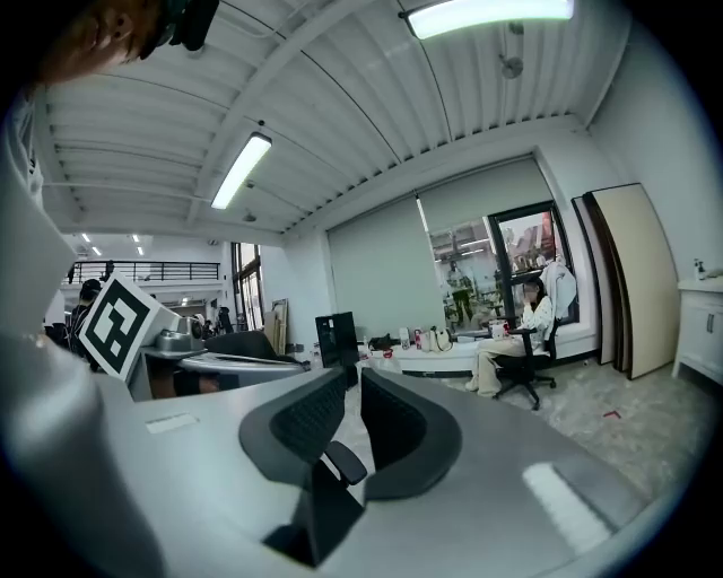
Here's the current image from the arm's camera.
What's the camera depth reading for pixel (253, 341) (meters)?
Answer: ~0.71 meters
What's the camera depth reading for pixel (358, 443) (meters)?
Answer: ~1.20 meters
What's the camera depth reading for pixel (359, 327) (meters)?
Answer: ~3.04 meters
